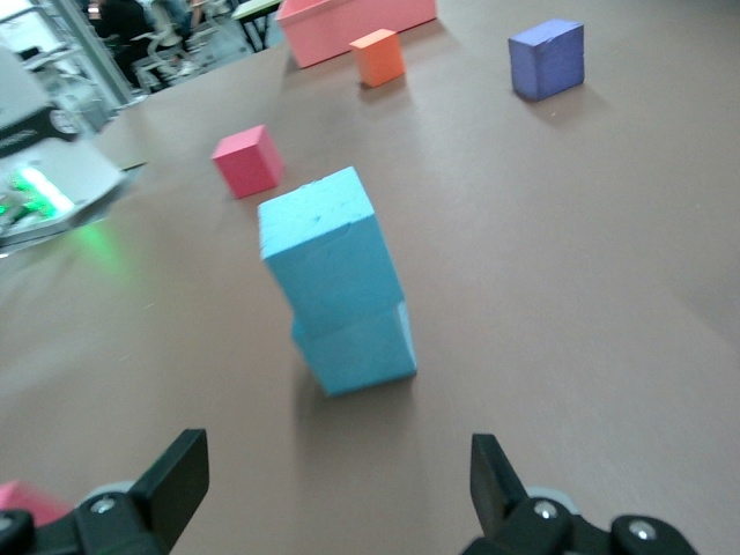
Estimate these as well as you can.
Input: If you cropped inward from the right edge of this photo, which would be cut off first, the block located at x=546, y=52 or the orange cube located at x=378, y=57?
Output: the block
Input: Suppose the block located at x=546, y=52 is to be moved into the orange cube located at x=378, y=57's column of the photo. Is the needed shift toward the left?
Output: yes
